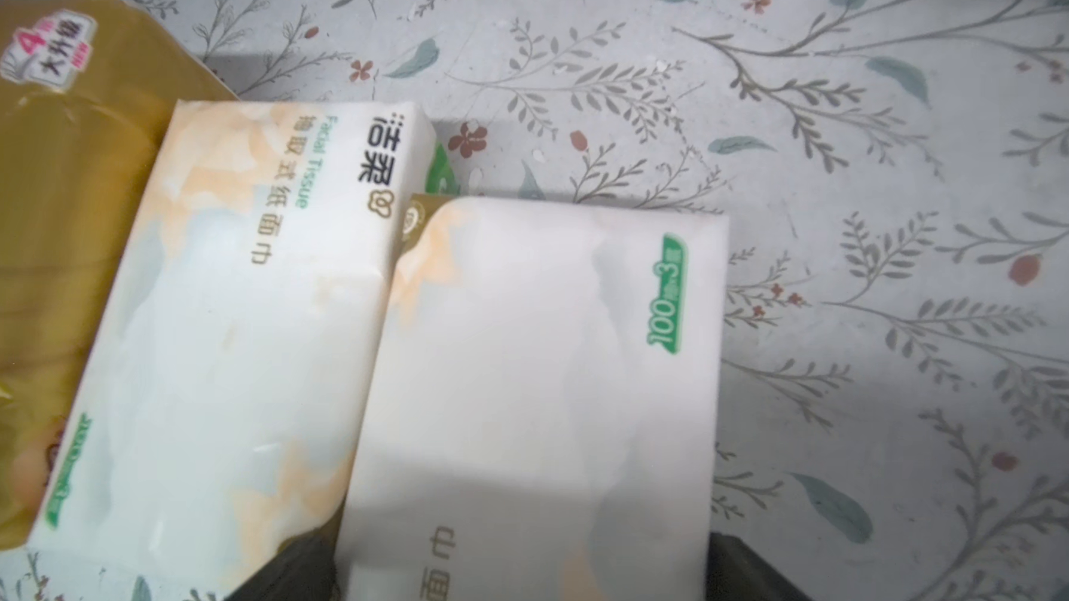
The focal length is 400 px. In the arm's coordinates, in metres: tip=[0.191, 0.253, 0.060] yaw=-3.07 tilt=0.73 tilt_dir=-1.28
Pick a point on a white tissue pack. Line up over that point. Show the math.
White tissue pack: pixel (207, 446)
Where the gripper would land: (518, 563)
Offset right in the picture ≈ -0.078 m
Offset up in the picture ≈ 0.025 m
Picture right, in the arm's axes = (cos(yaw), sin(yaw)) = (cos(-3.07), sin(-3.07)) = (-0.997, -0.072)
Picture up, in the arm's axes = (-sin(yaw), cos(yaw)) = (0.072, -0.997)
Move = offset right × picture right + offset up × picture up = -0.078 × (-0.997, -0.072) + 0.025 × (0.072, -0.997) = (0.080, -0.019) m
Target = tip + move = (0.191, 0.253) + (0.080, -0.019) = (0.271, 0.234) m
Length of the move = √(0.080² + (-0.019)²) = 0.082 m
Lined up already (within 0.02 m)? 0.082 ≥ 0.02, so no
